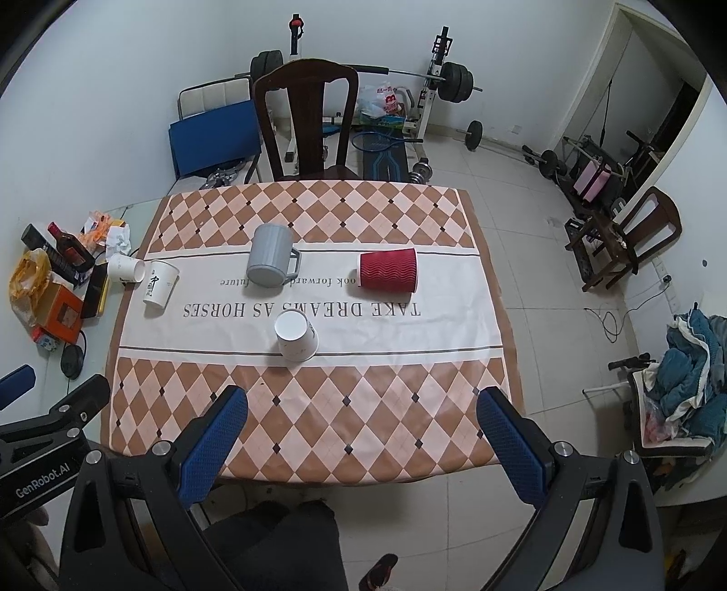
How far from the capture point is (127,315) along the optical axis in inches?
18.80

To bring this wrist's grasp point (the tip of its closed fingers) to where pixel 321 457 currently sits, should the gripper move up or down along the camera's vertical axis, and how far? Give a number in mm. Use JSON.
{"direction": "down", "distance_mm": 207}

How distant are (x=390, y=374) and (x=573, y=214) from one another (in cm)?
261.1

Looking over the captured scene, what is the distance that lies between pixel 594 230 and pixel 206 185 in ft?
8.988

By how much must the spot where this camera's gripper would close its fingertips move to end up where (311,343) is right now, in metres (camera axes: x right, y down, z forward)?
(-0.083, 0.020, 0.324)

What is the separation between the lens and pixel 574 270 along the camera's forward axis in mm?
1615

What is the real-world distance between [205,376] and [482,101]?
2722 millimetres

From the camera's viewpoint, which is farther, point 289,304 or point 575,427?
point 575,427

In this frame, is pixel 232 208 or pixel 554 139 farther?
pixel 554 139

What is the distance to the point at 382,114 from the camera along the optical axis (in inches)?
64.21

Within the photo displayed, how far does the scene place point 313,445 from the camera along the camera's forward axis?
0.419 m

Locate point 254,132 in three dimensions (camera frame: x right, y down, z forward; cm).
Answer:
(-50.6, -83.3, 106.6)

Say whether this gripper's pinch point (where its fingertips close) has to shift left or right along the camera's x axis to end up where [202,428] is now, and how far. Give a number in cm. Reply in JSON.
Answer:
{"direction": "left", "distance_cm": 6.0}

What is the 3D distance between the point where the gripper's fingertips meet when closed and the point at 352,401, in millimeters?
351

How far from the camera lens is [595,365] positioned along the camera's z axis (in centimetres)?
129.3

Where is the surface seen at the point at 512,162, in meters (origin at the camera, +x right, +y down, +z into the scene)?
(1.458, -1.401, 2.143)

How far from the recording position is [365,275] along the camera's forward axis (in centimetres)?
50.5

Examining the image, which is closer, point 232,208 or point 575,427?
point 232,208

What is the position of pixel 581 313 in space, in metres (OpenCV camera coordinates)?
(1.476, 0.029, 1.453)

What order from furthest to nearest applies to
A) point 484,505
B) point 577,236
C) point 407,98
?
point 407,98
point 577,236
point 484,505

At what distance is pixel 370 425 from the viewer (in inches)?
17.41

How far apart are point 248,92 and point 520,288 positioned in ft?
5.926

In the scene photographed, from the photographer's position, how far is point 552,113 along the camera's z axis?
172.1 centimetres

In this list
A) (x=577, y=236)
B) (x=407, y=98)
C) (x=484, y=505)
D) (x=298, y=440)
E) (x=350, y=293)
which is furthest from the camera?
(x=407, y=98)

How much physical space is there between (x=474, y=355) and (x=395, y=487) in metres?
0.764

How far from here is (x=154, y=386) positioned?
424mm

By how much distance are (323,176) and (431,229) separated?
29.70 inches
